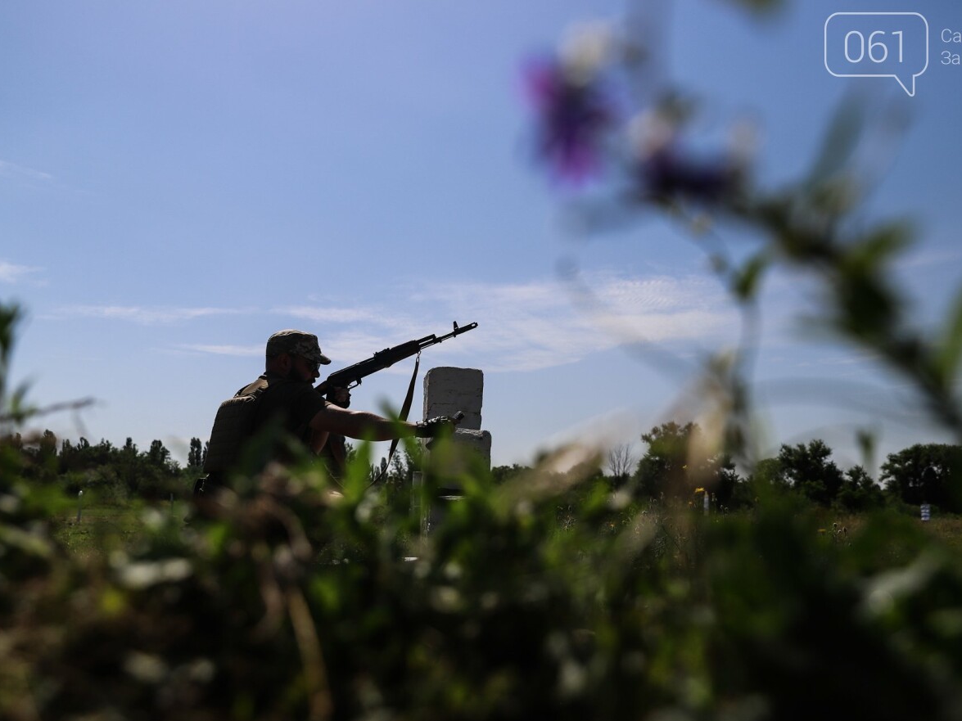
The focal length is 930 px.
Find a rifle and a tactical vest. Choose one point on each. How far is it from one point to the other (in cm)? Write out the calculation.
Rifle: pixel (387, 359), depth ≈ 460.3 cm
Tactical vest: pixel (233, 428), depth ≈ 323.3 cm
Difference across the image ≈ 49.1 cm
Depth difference = 460.3 − 323.3 = 137.0 cm
Straight-line distance = √(difference across the image² + depth difference²) = √(49.1² + 137.0²) = 145.5 cm
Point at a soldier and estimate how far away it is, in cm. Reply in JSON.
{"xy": [288, 414], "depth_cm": 323.6}
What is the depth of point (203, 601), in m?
0.980
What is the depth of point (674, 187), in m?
0.936
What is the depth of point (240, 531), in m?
0.976
